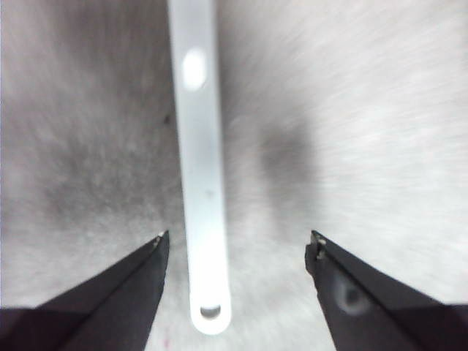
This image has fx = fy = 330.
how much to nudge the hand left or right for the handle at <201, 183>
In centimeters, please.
left: 1.7

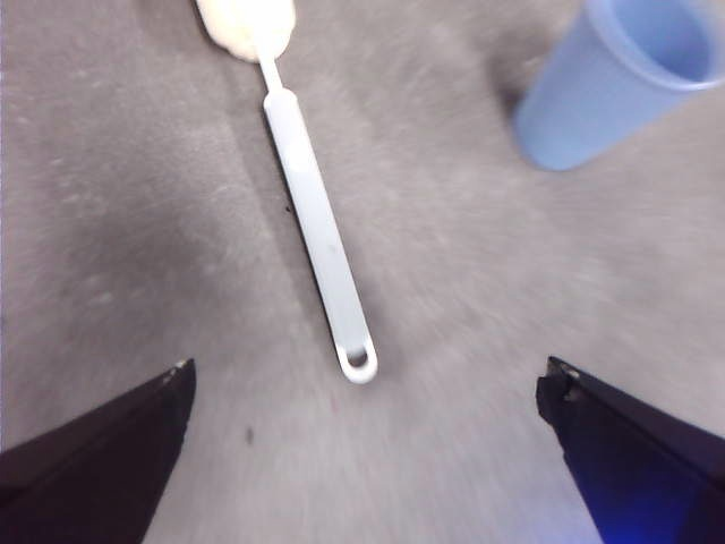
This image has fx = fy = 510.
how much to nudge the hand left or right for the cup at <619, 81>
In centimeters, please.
right: 12.9

